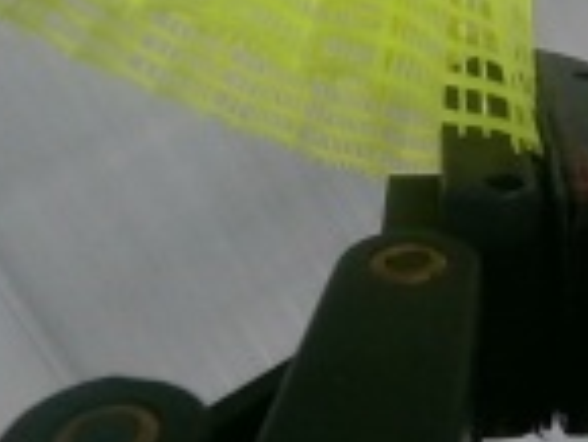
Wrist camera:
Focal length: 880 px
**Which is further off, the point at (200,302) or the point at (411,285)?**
the point at (200,302)

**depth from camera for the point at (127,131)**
20.2 cm

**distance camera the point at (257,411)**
7.4 cm

